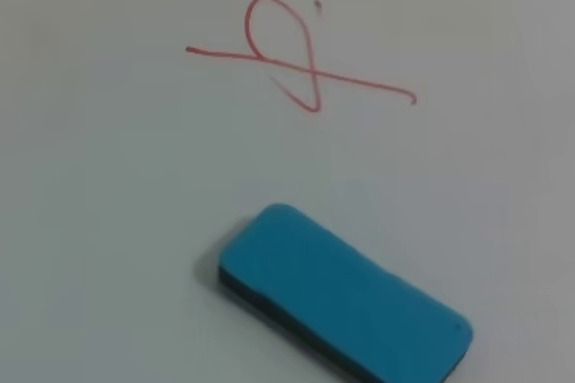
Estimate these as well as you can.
Guess how far the eraser at (x=345, y=305) is from the lens. Reply in plain English. I'd estimate 40.0 cm.
Is the breadth of the eraser at (x=345, y=305) smaller than 11 cm? Return a boolean. true
what depth is the red scribble at (x=295, y=66) at
Reply in plain English. About 47.4 cm.
Longest visible extent of the eraser at (x=345, y=305)? Reply in plain English. Approximately 10.7 cm.
